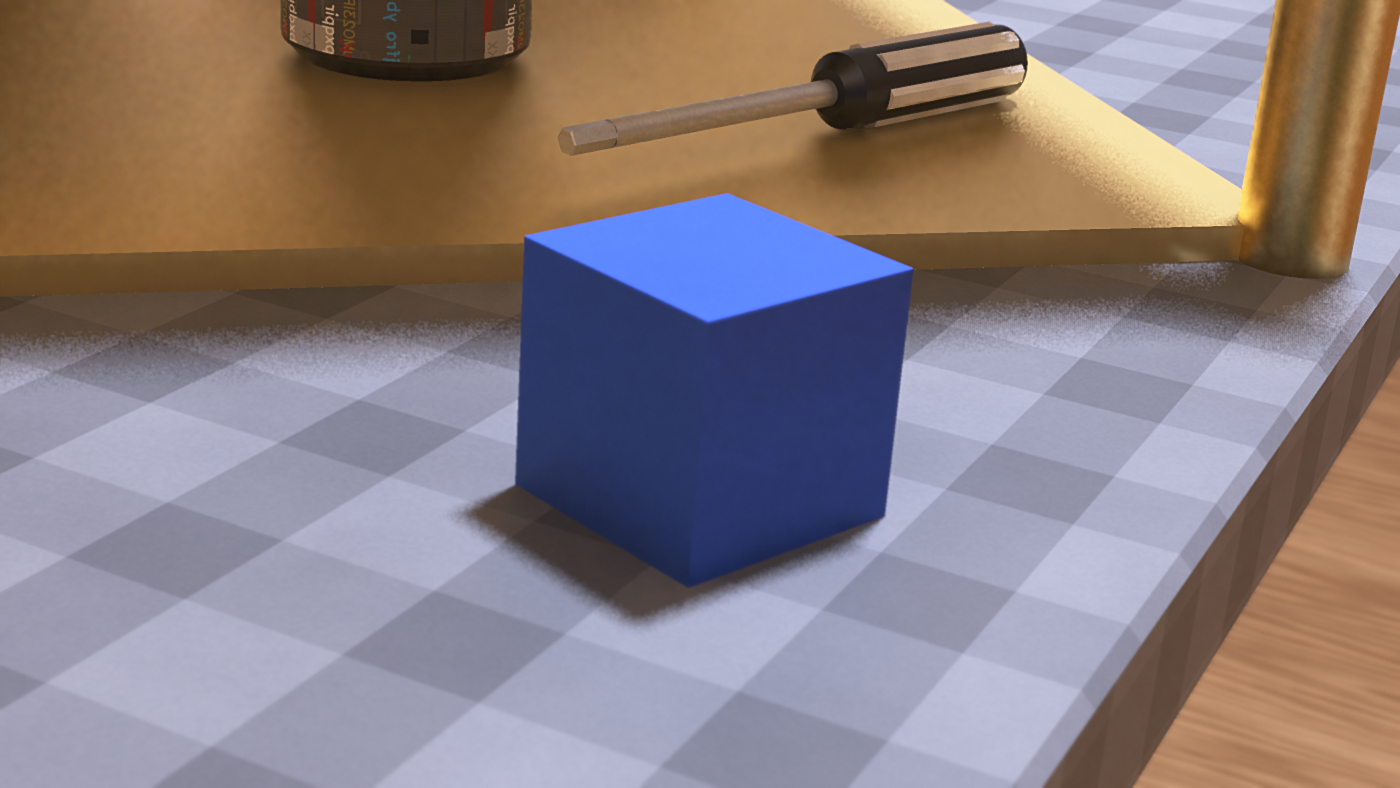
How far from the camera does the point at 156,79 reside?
0.423 metres

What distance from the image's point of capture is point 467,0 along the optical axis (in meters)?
0.428

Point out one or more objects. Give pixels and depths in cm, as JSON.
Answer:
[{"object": "cube", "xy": [709, 382], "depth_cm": 24.6}]

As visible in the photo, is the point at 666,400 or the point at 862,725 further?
the point at 666,400

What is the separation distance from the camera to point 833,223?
36.8 cm

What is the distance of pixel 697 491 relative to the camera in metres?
0.251

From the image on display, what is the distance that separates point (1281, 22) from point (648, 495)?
173mm

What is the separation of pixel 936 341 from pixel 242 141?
138 millimetres

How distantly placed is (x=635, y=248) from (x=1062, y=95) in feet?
0.723

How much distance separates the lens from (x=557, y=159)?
1.285 feet

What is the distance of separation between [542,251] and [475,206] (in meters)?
0.103

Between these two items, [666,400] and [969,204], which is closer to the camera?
[666,400]

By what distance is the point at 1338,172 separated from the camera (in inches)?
14.63

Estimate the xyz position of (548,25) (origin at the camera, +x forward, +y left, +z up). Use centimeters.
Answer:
(48.8, 3.5, 8.5)

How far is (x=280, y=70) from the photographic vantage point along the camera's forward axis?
436 millimetres

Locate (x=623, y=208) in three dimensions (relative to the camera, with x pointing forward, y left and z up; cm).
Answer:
(36.8, 1.3, 3.2)

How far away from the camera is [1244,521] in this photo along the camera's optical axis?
0.302 meters
